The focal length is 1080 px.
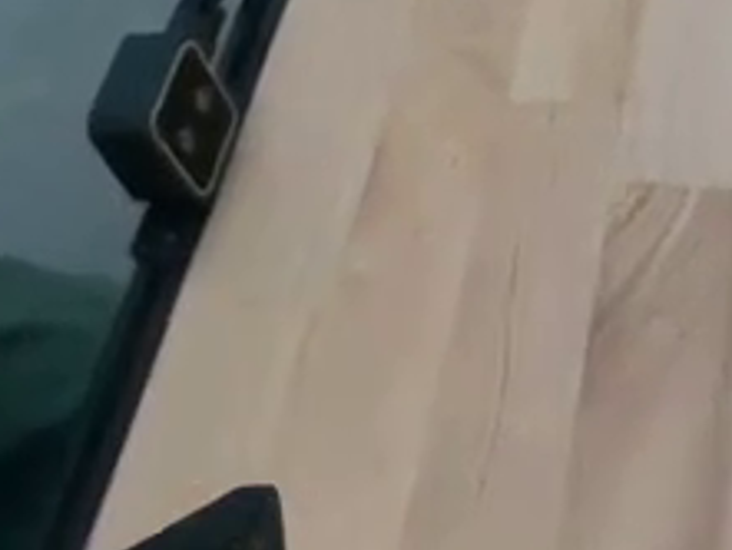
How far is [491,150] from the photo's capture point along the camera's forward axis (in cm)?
39.9

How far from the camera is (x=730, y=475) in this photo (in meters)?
0.315

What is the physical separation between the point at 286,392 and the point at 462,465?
66mm

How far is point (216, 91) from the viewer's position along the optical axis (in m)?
0.408

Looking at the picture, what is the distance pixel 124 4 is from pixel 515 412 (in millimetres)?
1480

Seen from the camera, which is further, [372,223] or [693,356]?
[372,223]

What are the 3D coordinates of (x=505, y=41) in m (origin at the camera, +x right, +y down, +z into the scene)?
(0.056, -0.091, 0.426)

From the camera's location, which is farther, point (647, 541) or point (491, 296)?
point (491, 296)

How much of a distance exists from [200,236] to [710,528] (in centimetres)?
21.0

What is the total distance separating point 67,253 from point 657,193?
1.197 metres

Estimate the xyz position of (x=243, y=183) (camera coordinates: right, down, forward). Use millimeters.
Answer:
(-44, -33, 416)

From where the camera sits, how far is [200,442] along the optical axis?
364mm

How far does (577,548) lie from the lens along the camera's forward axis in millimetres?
315

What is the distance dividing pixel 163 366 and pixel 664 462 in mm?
173

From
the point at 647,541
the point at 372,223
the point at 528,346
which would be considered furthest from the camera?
the point at 372,223

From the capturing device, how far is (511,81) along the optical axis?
41.4 centimetres

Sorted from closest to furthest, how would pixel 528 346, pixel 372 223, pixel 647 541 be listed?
pixel 647 541 → pixel 528 346 → pixel 372 223

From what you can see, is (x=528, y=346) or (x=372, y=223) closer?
(x=528, y=346)

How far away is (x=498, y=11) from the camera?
1.424 feet

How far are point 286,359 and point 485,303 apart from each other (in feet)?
0.230

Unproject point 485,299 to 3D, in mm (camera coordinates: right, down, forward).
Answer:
(42, 9, 367)

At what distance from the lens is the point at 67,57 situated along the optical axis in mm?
1667

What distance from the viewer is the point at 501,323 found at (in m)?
0.361
